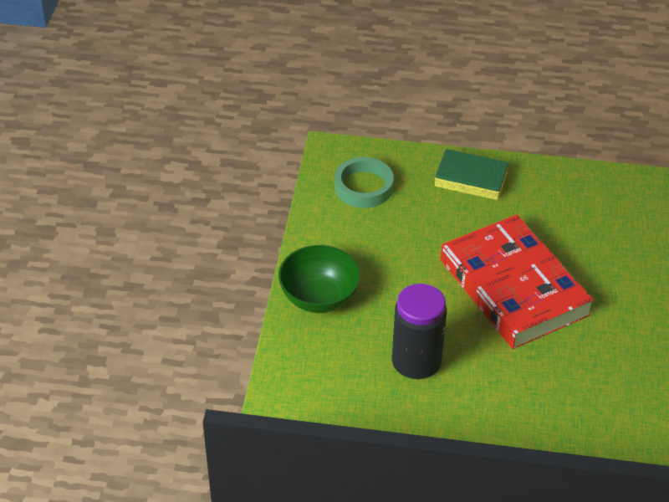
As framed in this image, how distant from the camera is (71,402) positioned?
2898mm

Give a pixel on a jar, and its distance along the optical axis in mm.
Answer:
(419, 331), 1833 mm

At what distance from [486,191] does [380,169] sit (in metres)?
0.178

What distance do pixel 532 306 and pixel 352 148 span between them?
46.8 cm

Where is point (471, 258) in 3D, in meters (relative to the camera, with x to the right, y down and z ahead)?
(0.210, 0.012, 2.033)

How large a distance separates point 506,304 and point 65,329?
138.4 centimetres

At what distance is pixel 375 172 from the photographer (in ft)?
7.256

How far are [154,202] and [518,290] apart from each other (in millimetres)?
1534

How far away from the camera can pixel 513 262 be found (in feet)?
6.656

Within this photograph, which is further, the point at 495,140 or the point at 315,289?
the point at 495,140

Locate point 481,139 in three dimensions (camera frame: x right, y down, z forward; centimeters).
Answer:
(38.7, -29.4, 349.8)

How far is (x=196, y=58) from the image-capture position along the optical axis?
12.207 ft

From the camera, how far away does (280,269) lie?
78.53 inches

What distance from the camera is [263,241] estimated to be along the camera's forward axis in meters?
3.236

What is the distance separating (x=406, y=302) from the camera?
1.838 metres

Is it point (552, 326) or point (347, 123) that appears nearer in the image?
point (552, 326)

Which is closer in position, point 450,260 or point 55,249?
point 450,260

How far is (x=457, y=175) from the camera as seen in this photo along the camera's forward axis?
2.176 m
